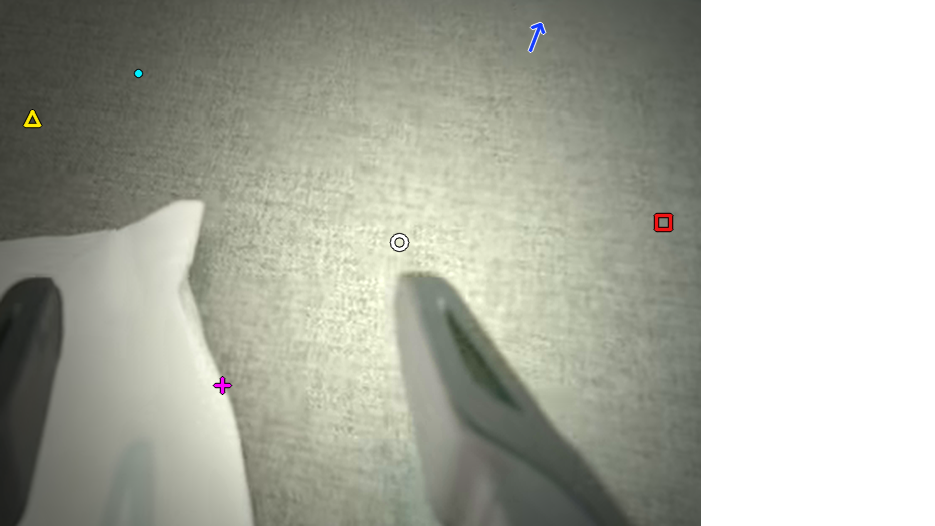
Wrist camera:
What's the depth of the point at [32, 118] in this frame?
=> Its depth is about 0.199 m.
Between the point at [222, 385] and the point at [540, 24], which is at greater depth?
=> The farther one is the point at [540, 24].
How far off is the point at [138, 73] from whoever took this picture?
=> Roughly 0.214 m from the viewpoint.
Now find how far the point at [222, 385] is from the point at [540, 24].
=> It comes to 0.147 m.
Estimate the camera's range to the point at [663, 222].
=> The point at [663, 222] sits about 0.205 m away.
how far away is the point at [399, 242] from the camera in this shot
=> I'd say 0.191 m.
